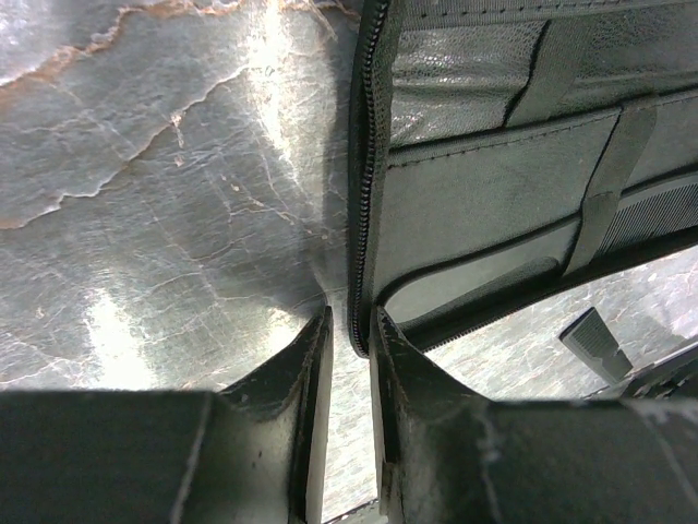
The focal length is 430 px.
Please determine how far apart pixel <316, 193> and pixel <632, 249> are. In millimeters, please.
174
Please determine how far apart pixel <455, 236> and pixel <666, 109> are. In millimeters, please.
91
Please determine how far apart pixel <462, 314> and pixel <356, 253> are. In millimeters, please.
72
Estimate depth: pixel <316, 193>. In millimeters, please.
119
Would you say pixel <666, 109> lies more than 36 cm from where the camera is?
No.
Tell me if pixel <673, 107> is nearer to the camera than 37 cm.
Yes.
